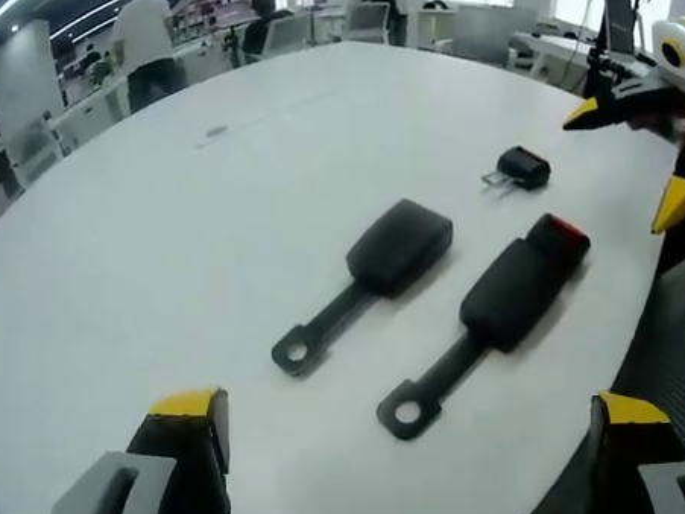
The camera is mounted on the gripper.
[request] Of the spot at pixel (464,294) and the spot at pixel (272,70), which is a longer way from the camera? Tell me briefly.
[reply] the spot at pixel (272,70)
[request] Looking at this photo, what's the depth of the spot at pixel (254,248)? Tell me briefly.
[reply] Maybe 25.5 centimetres.
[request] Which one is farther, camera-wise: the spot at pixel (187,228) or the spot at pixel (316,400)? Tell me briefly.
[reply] The spot at pixel (187,228) sits farther back.
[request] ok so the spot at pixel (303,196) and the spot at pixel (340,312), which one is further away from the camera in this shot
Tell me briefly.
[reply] Looks like the spot at pixel (303,196).
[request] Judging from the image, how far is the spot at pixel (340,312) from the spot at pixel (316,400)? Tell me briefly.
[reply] Around 6.0 centimetres.
